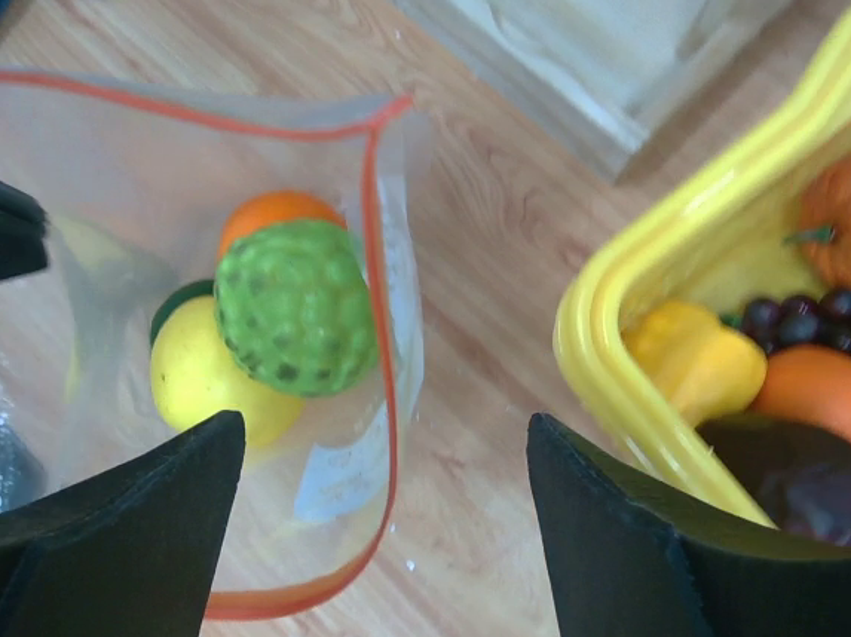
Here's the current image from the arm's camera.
How far do the fingertips need to slide left or right to match up with the yellow pepper? Reply in plain English. Lining my fingers up with the yellow pepper takes a sideways move of 0.161 m to the right.
Figure out the distance from the fingertips to the yellow fruit at (199, 382). Reply in plain English. The gap from the gripper tips to the yellow fruit at (199, 382) is around 0.146 m.
Tell me whether the jaws would still fall short of the yellow pepper once pushed 0.2 m along their axis. no
